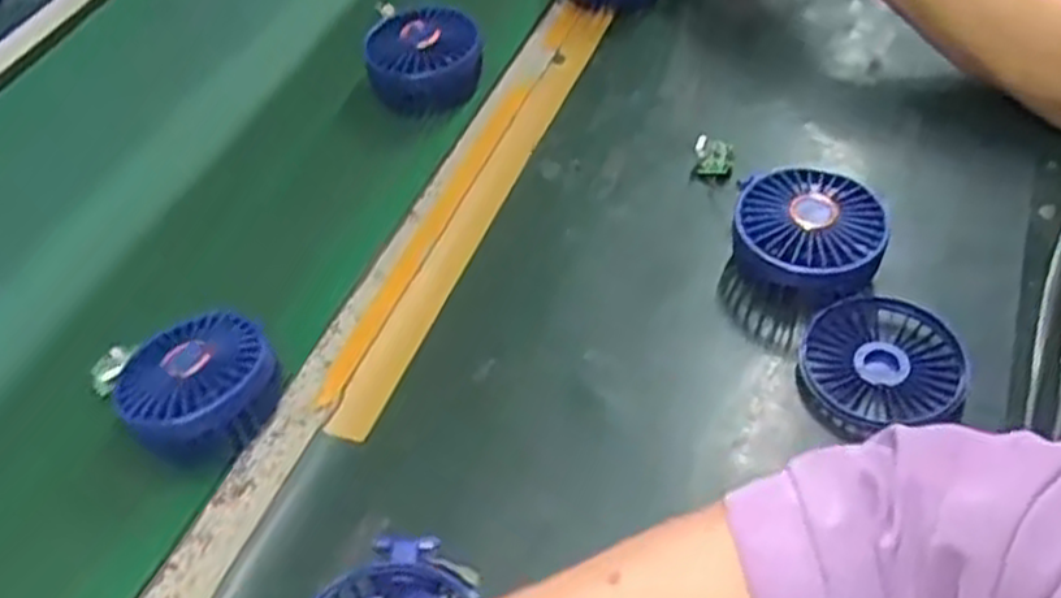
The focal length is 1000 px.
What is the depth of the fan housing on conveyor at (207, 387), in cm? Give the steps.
Edge pixels: (126, 427), (275, 352)
Real size: about 9.3 cm
Size in pixels = sqrt((275 - 126)^2 + (427 - 352)^2) = 167 px
Depth = focal length * real size / size in pixels = 1000 * 9.3 / 167 = 55.7 cm
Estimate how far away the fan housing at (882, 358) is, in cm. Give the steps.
Edge pixels: (795, 369), (968, 369)
Real size: about 9.6 cm
Size in pixels = 968 - 795 = 173 px
Depth = focal length * real size / size in pixels = 1000 * 9.6 / 173 = 55.5 cm
